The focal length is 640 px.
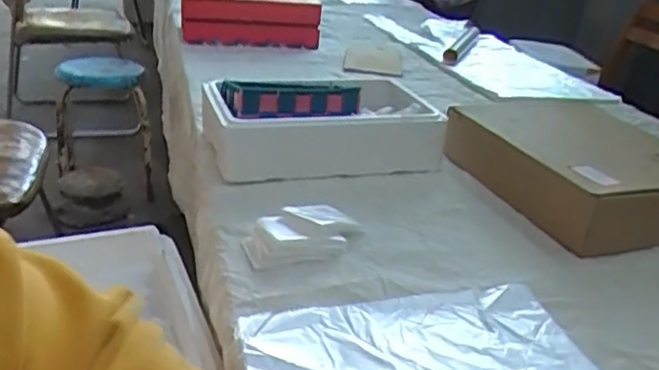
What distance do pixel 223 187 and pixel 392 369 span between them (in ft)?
1.250

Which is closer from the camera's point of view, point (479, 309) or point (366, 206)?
point (479, 309)

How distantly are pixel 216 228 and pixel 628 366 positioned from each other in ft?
1.461

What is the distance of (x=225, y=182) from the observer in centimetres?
83.7

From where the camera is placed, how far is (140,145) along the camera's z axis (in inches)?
74.79

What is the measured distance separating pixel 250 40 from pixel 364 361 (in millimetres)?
1154

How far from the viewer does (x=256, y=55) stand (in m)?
1.407

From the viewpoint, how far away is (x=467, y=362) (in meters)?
0.554

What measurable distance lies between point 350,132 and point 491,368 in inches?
15.98

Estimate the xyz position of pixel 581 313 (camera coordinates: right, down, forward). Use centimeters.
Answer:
(25.2, 12.8, 63.7)

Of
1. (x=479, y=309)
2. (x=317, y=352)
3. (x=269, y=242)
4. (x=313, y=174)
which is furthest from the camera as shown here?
(x=313, y=174)

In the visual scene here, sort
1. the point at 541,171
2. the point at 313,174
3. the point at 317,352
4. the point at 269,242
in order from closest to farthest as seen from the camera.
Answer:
the point at 317,352 < the point at 269,242 < the point at 541,171 < the point at 313,174

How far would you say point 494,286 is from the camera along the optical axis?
2.121 ft

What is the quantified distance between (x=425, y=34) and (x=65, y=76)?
1.028 m

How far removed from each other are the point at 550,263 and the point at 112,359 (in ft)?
1.800

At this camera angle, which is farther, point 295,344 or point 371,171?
point 371,171

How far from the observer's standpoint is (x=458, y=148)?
0.874m

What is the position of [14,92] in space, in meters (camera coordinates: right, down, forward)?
(-1.283, -0.379, 2.598)

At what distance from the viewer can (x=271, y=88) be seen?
88.8 cm

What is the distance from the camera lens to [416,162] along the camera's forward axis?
0.891 meters

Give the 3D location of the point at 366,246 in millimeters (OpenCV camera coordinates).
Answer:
(42, 69, 713)

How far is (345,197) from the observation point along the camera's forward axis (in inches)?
33.78

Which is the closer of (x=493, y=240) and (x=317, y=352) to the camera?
(x=317, y=352)
